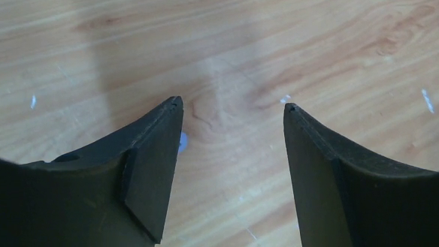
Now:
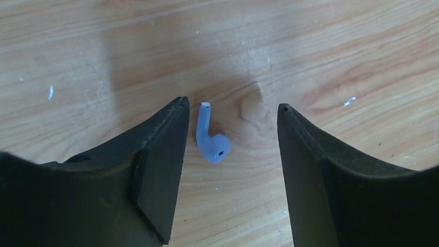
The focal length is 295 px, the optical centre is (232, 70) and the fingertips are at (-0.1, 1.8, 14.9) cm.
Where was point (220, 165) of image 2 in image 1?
[180, 158]
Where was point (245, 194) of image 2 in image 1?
[204, 183]
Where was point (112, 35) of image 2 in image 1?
[85, 53]
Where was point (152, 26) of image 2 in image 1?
[117, 45]
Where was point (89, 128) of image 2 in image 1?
[65, 131]
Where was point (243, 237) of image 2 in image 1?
[206, 225]
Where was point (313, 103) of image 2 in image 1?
[254, 102]
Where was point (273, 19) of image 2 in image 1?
[215, 36]
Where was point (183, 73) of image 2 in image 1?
[145, 81]
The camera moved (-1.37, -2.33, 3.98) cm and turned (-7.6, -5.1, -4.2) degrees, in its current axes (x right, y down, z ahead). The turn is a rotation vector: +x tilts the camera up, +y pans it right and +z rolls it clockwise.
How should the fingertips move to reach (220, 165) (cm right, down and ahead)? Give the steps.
Same point in image 1: (180, 158)
Lens distortion: small
With the camera's turn undone = (180, 158) rotated by (7.6, 5.1, 4.2) degrees = (203, 113)
Parallax in y = 113 - 165 = -52 px
Pixels from centre = 113 - 70 = 43 px
Depth = (focal length × move down - pixels from centre × move ahead) / parallax = (295 × (-2.33) - 43 × 3.98) / (-52) = (-687.35 - 171.14) / (-52) = -858.49 / (-52) = 16.5 cm
Right of the camera = (x - centre x) × depth / focal length = (220 - 232) × 16.5 / 295 = -0.7 cm
Down from the camera = (y - centre y) × depth / focal length = (165 - 70) × 16.5 / 295 = 5.3 cm
Offset = (right, down, depth) - fingertips = (-0.7, 5.3, 16.5) - (-0.1, 1.8, 14.9) = (-0.6, 3.5, 1.6) cm
Between the fingers? no
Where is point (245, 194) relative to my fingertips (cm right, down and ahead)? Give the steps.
Same point in image 1: (204, 183)
Lens distortion: small
With the camera's turn undone = (204, 183) rotated by (7.6, 5.1, 4.2) degrees = (225, 138)
Parallax in y = 138 - 194 = -56 px
Pixels from centre = 138 - 70 = 68 px
Depth = (focal length × move down - pixels from centre × move ahead) / parallax = (295 × (-2.33) - 68 × 3.98) / (-56) = (-687.35 - 270.64) / (-56) = -957.99 / (-56) = 17.1 cm
Right of the camera = (x - centre x) × depth / focal length = (245 - 232) × 17.1 / 295 = 0.8 cm
Down from the camera = (y - centre y) × depth / focal length = (194 - 70) × 17.1 / 295 = 7.2 cm
Offset = (right, down, depth) - fingertips = (0.8, 7.2, 17.1) - (-0.1, 1.8, 14.9) = (0.9, 5.4, 2.2) cm
Between the fingers? no
